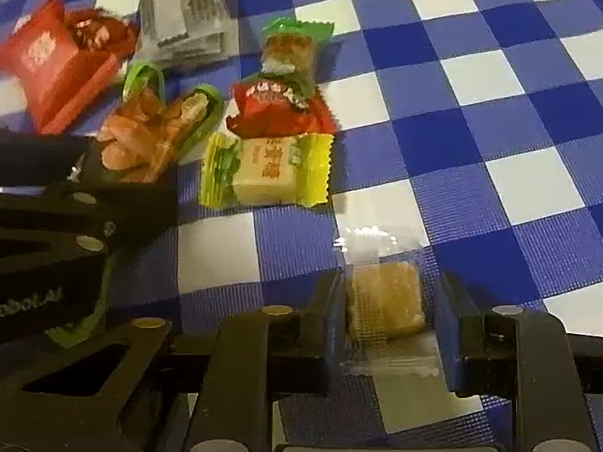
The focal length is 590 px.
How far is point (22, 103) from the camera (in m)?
0.241
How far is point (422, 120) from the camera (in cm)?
21.9
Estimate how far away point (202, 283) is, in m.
0.178
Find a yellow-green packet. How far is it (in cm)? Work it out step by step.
Position in the image: (245, 170)
Edges: (202, 170), (329, 172)
Size in pixels = √((329 − 202)² + (172 − 170)²) = 127 px
True size ≈ 4.5 cm
Depth = focal length × true size ÷ size in pixels = 590 × 4.5 ÷ 127 = 20.9 cm
